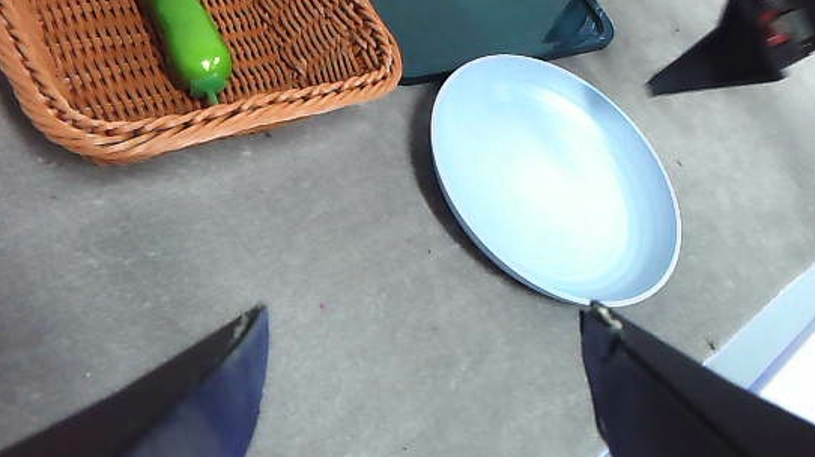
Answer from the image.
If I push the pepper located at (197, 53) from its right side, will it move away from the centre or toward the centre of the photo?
away from the centre
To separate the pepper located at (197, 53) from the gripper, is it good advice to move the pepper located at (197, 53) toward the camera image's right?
no
